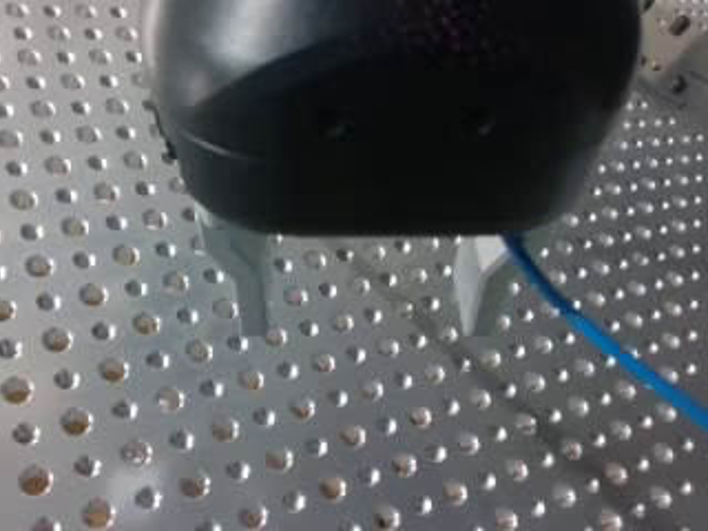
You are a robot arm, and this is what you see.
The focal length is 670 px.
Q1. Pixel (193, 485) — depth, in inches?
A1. ~8.0 inches.

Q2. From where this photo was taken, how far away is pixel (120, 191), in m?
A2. ~0.250 metres.

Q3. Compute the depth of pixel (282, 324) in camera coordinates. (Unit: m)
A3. ~0.244 metres.

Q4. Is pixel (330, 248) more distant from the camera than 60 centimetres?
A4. Nope.

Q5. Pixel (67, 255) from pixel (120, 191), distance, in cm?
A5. ~3.5 centimetres.

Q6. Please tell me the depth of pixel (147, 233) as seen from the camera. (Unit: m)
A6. ~0.244 metres.

